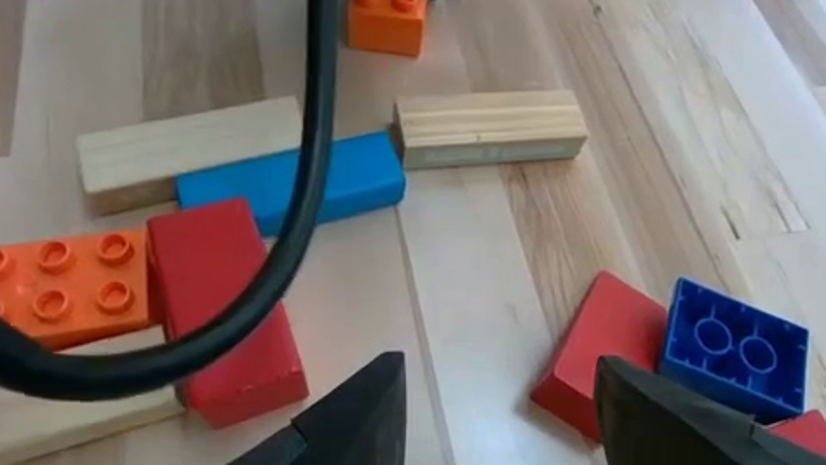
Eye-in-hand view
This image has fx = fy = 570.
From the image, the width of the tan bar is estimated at 28 mm.
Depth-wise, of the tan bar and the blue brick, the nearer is the blue brick.
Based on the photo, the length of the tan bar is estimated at 76 mm.
